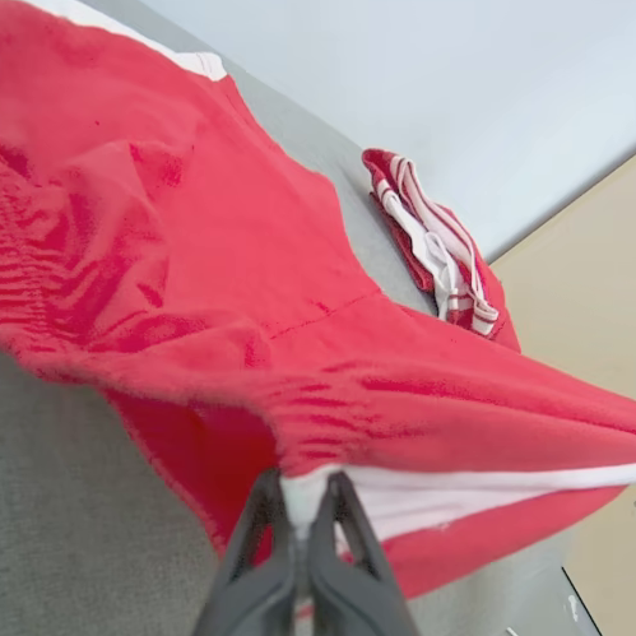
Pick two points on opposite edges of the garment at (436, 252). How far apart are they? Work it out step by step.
Physical span: about 5.6 cm
Endpoints: (410, 268), (469, 234)
Span in pixels = sqrt((469 - 410)^2 + (268 - 234)^2) = 68 px
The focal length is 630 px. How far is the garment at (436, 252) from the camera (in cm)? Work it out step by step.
Depth = focal length * physical span / span in pixels = 630 * 5.6 / 68 = 51.9 cm
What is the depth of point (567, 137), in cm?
115.1
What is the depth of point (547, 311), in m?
1.290
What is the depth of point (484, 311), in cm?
45.4
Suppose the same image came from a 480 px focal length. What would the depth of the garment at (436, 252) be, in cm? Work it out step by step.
Depth = focal length * physical span / span in pixels = 480 * 5.6 / 68 = 39.5 cm
